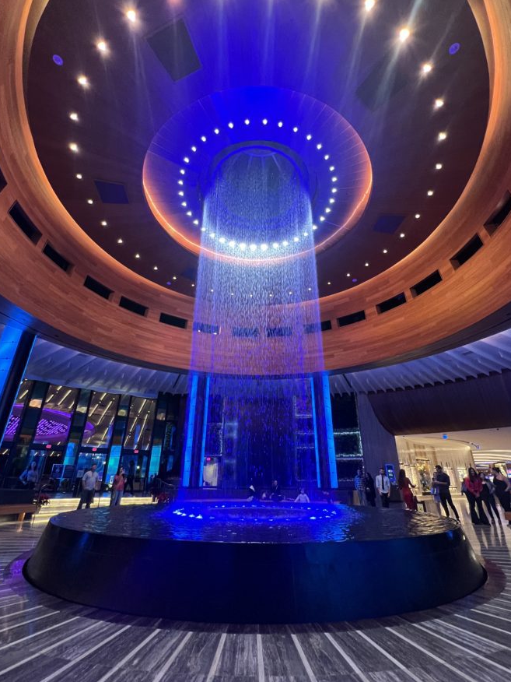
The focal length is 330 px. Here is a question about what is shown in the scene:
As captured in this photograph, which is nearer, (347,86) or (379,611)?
(379,611)

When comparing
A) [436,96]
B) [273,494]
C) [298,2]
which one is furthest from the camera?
[273,494]

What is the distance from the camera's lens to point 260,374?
16.7 m

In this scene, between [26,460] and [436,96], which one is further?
[26,460]

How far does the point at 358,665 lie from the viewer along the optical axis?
2.33 m

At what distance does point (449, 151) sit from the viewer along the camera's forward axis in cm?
947

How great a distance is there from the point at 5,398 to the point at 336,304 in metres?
14.2

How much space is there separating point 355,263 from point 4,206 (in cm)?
1271

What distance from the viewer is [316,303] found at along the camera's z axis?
16.9 m

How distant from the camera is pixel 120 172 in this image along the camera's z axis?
1012cm

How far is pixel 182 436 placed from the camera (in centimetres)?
2150

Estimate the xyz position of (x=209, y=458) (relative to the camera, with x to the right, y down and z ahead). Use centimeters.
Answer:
(-266, 677, 1908)

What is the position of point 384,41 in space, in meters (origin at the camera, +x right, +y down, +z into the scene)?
(2.90, -6.74, 7.32)

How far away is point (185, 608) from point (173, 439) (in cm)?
1936

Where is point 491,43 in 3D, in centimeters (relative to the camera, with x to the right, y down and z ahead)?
(513, -647, 709)

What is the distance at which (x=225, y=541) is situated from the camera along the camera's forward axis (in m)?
3.30

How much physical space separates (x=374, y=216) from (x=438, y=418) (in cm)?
1302

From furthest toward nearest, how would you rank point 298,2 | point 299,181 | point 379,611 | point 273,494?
point 273,494 → point 299,181 → point 298,2 → point 379,611

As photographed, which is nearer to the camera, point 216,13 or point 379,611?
point 379,611

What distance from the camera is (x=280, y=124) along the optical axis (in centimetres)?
991

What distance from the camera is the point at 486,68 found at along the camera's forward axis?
7597 millimetres

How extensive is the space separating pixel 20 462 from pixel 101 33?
60.9 ft

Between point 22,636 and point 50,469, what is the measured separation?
1885 centimetres
